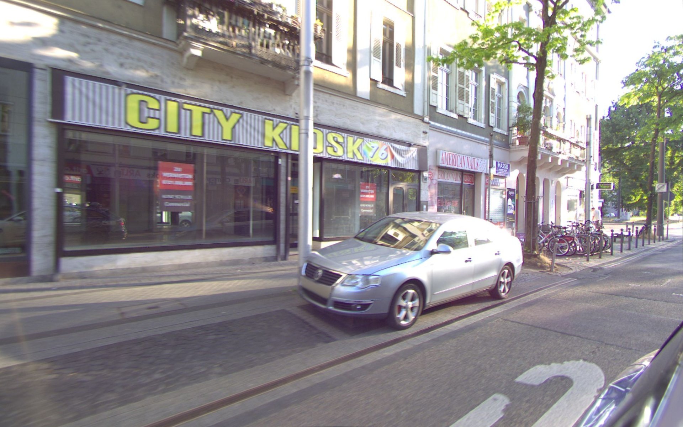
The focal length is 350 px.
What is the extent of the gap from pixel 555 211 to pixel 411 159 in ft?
48.2

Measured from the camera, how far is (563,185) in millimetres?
22703

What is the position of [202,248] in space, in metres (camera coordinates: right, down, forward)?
(-2.90, 0.81, 7.66)

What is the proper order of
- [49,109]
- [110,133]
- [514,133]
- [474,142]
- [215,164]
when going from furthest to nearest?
[514,133], [474,142], [215,164], [110,133], [49,109]

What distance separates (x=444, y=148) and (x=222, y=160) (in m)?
8.66

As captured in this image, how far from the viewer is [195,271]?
7.26m

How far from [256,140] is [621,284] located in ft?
27.9

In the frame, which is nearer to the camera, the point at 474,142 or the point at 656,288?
the point at 656,288

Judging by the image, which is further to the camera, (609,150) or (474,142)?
(609,150)

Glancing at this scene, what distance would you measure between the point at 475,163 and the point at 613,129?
4727 cm

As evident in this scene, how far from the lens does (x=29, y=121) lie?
19.1 ft

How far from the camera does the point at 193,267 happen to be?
755 centimetres

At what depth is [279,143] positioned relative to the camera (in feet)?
28.7

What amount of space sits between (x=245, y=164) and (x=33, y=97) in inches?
362

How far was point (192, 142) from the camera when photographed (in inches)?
292

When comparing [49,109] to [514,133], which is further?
[514,133]

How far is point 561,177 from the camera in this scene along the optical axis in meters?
22.4

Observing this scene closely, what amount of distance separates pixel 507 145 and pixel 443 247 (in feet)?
47.7

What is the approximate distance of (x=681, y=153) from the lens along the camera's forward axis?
48556mm

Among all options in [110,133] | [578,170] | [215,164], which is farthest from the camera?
[578,170]

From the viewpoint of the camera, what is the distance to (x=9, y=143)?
656 cm

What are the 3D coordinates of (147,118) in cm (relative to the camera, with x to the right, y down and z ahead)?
(-367, -169, 682)

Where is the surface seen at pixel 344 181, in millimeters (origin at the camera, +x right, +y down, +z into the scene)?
(278, -988, 12960)
